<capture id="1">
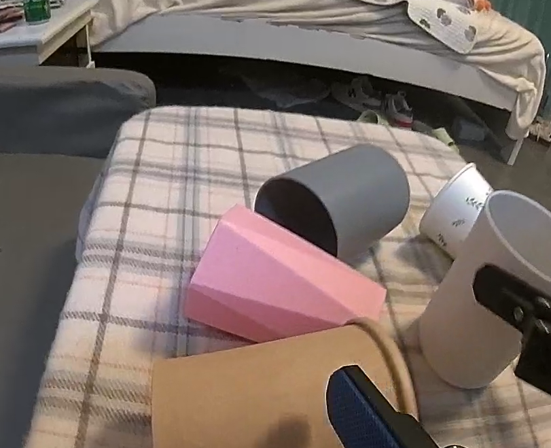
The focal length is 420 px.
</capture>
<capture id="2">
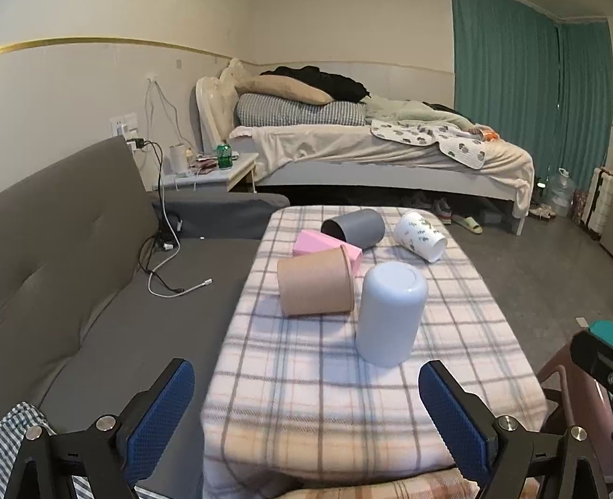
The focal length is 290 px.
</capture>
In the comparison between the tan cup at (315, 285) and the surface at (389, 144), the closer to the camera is the tan cup at (315, 285).
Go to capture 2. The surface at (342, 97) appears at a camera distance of 1.750 m.
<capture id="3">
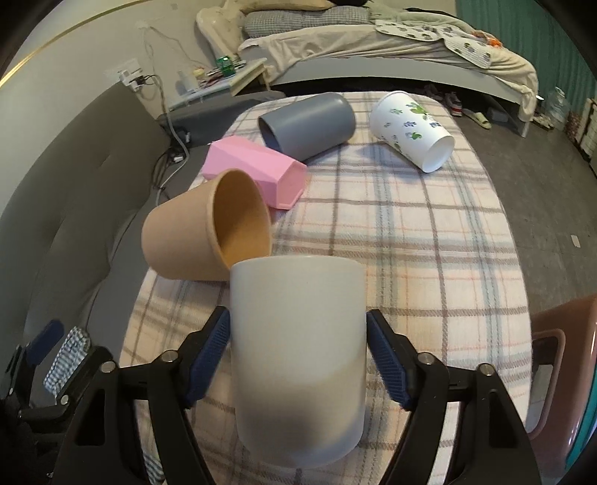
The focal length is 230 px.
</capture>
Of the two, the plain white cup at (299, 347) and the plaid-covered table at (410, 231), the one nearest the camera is the plain white cup.
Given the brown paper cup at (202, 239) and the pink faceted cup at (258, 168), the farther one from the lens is the pink faceted cup.
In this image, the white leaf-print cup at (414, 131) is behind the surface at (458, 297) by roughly 0.041 m.
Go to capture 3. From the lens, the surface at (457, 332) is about 0.133 m away.
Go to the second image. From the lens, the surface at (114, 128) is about 0.887 m away.
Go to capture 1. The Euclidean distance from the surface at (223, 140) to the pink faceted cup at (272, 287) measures 0.236 m.
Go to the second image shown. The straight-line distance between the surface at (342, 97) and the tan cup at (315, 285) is 1.775 m.
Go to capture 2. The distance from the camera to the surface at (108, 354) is 0.556 m.
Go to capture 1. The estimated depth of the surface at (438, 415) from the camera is 0.221 m.
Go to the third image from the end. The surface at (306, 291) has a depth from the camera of 0.203 m.
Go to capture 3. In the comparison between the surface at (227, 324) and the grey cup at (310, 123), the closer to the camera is the surface at (227, 324).
